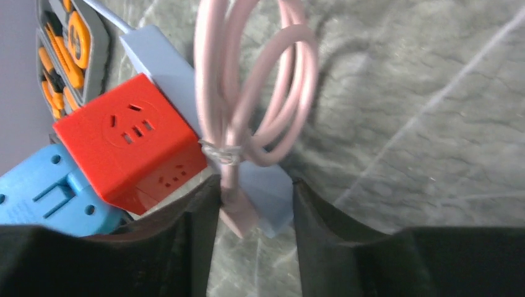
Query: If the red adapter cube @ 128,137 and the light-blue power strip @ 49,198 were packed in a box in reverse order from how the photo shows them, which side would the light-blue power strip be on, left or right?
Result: right
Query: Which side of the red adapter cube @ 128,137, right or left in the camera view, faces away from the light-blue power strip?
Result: right
